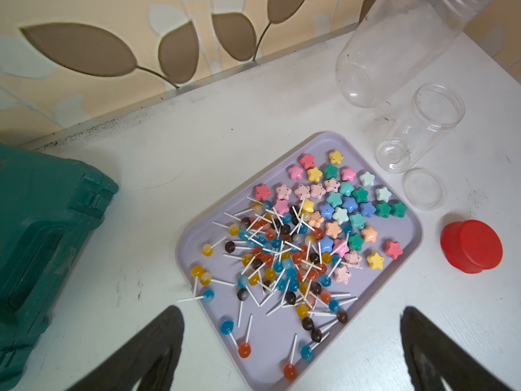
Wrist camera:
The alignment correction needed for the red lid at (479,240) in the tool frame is 260 mm right and 104 mm down.
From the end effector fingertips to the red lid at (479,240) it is 334 mm.
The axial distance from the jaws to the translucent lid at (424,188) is 264 mm.
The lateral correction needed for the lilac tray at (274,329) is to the left.
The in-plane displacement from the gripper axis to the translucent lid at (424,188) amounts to 218 mm right and 66 mm down.
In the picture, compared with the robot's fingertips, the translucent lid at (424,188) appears higher.
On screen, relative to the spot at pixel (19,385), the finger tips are higher.
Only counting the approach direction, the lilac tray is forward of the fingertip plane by 111 mm.
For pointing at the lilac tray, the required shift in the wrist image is down.
